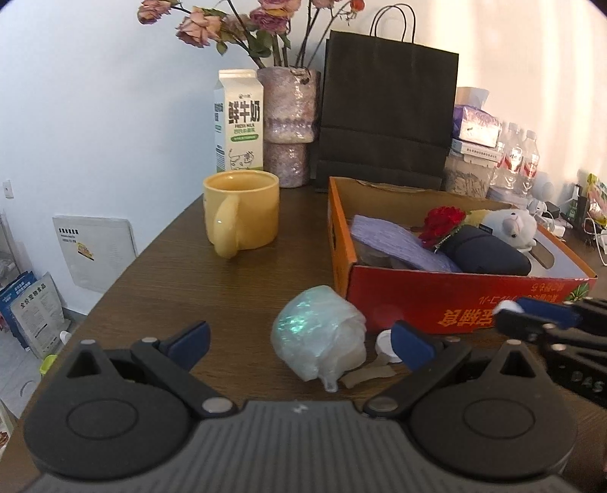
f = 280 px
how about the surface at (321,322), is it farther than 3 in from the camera Yes.
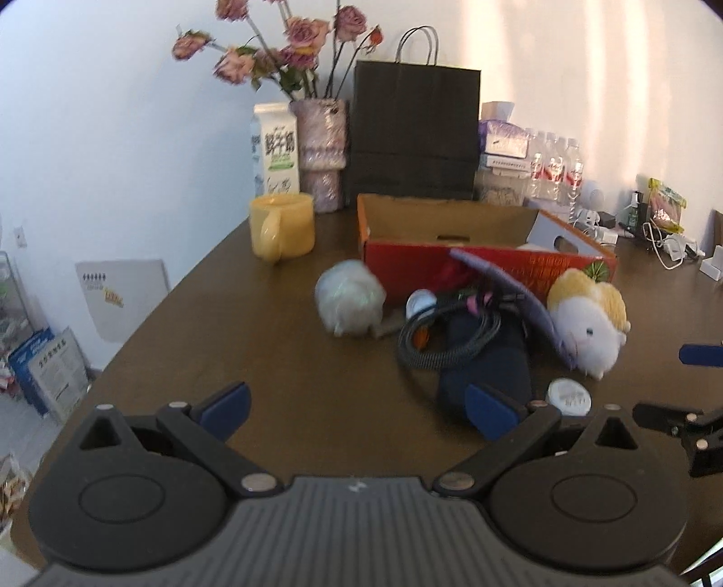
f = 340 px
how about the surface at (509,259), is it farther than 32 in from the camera No.
